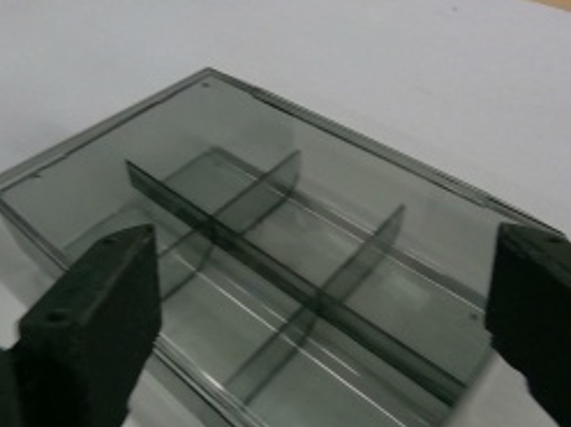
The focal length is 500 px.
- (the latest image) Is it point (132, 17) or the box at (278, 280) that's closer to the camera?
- the box at (278, 280)
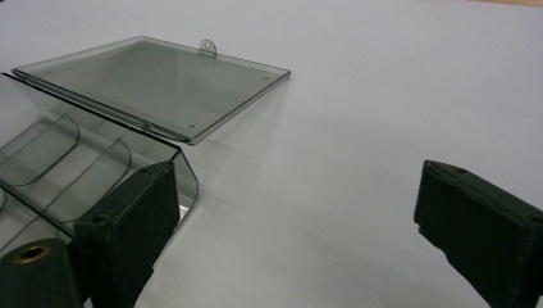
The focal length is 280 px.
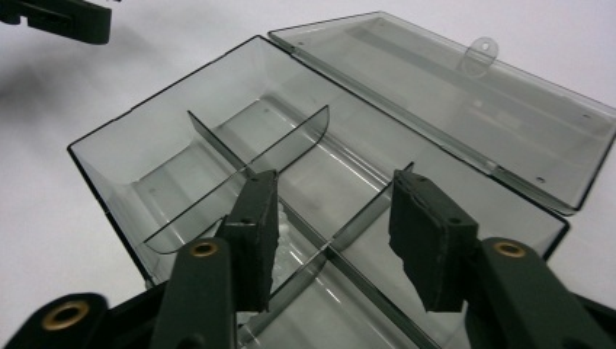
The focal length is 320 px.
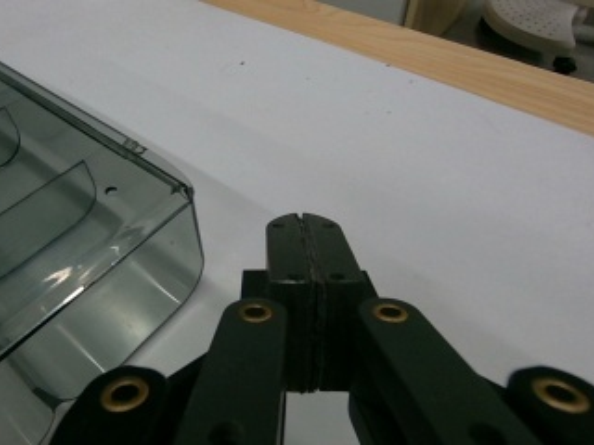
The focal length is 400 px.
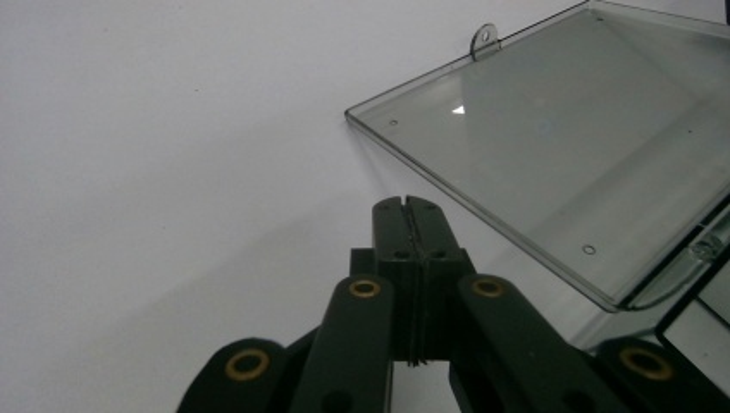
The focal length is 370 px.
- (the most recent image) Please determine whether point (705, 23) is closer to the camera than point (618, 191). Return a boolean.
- false
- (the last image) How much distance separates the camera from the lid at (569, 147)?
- 16.7 centimetres
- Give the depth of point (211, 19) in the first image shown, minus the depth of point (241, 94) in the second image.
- 17.3 centimetres
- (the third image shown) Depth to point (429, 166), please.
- 14.8 centimetres
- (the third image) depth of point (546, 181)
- 16.7 centimetres
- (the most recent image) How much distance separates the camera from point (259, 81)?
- 17.2 centimetres
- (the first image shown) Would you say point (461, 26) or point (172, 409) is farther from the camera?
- point (461, 26)
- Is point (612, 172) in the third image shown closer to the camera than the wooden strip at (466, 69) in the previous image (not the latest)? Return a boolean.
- true
